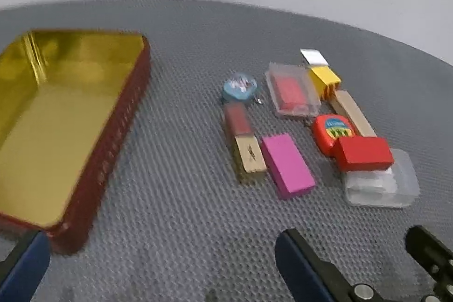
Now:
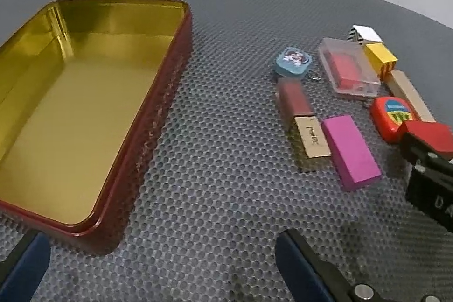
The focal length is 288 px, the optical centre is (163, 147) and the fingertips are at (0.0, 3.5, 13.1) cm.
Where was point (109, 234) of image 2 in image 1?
[76, 235]
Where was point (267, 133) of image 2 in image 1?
[212, 151]
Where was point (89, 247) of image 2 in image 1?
[59, 247]
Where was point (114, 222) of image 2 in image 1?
[80, 226]
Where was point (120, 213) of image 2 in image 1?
[85, 219]
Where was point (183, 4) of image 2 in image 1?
[143, 37]
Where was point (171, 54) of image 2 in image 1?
[130, 82]
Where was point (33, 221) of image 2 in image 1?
[14, 223]
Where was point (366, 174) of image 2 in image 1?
[302, 184]
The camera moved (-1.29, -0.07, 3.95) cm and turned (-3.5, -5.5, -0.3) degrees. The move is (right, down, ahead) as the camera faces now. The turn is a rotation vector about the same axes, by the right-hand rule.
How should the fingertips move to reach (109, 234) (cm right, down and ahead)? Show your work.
Match in image 1: (76, 235)
Lens distortion: too large to triangulate
Depth by eye: about 17.3 cm
Right of the camera: about -3.4 cm
Down from the camera: about 5.4 cm
Offset = (right, down, depth) - fingertips = (-3.4, 5.4, 17.3) - (0.0, 3.5, 13.1) = (-3.4, 1.9, 4.2) cm
Is that point where the fingertips would close? no
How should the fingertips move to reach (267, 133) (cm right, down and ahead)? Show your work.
Match in image 1: (212, 151)
Lens distortion: too large to triangulate
Depth by eye: about 23.0 cm
Right of the camera: about 8.7 cm
Down from the camera: about -1.2 cm
Offset = (right, down, depth) - fingertips = (8.7, -1.2, 23.0) - (0.0, 3.5, 13.1) = (8.7, -4.7, 9.9) cm
Is that point where the fingertips would close? no
